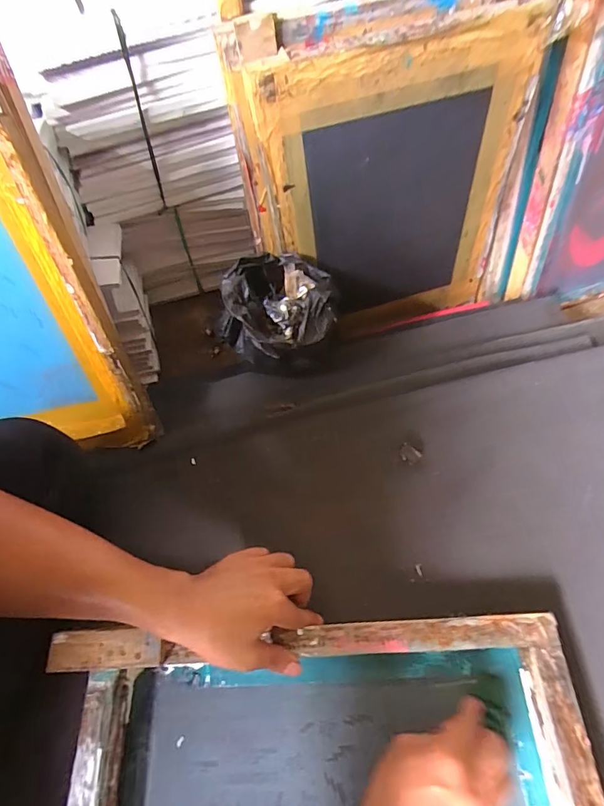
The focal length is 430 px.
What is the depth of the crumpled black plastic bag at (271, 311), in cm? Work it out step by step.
Edges: (219, 319), (337, 319)
Actual size ≈ 17.6 cm
Size in pixels = 337 − 219 = 118 px
Depth = focal length × actual size / size in pixels = 430 × 17.6 / 118 = 64.1 cm
